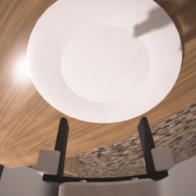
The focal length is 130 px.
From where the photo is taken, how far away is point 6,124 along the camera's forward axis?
34.4 centimetres

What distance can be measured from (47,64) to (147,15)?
0.164 meters

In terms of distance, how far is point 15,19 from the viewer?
0.144m

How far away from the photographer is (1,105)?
0.923 ft

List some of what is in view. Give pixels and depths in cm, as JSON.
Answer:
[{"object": "plate", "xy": [104, 54], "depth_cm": 18.8}]

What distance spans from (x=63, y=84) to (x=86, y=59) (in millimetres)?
66

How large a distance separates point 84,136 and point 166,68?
28.2 cm

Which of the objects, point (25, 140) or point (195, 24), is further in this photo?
point (25, 140)

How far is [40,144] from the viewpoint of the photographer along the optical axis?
0.425 meters

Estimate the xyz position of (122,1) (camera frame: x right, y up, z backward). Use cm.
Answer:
(3.1, 11.7, -12.6)

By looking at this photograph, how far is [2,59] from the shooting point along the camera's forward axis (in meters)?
0.191

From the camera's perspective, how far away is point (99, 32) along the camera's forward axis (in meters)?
0.164

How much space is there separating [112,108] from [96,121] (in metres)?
0.050

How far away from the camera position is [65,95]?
9.50 inches

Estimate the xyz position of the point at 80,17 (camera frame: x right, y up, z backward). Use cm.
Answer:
(-2.1, 10.3, -14.3)

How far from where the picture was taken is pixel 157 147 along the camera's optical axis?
7.054ft

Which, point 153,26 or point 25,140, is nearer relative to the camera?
point 153,26
